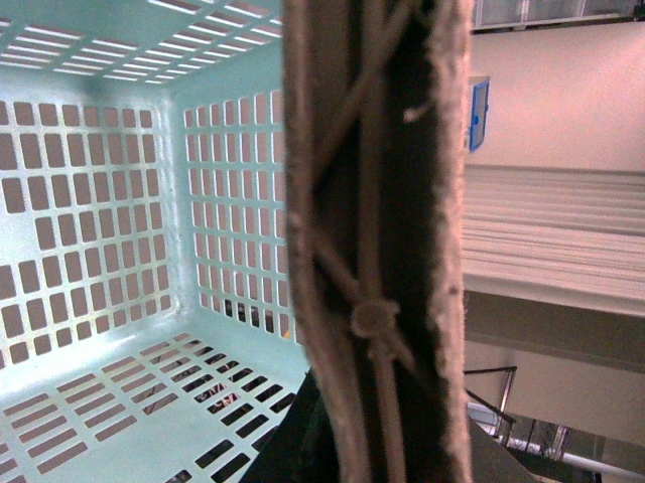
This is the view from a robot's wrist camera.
Prompt: What depth would a depth sensor at the camera report for the point at (42, 328), in inches?
Response: 11.0 in

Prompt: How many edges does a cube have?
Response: A cube has 12 edges.

Prompt: the depth at the basket near (90, 221), in inches?
Response: 11.4 in

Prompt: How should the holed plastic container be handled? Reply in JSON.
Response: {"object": "holed plastic container", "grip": "hold it by the rim", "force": "gentle", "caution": "avoid bending the thin sides"}

Prompt: Of the point at (189, 118) and the point at (17, 155), which has the smaller depth?
Response: the point at (17, 155)

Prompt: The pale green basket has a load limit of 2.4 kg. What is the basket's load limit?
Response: The basket's load limit is 2.4 kg.

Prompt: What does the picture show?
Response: A close, tilted view into a pale green plastic basket with a blurry brown bar across the front and a pale room behind.

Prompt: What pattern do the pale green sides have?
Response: Rows of rectangular holes

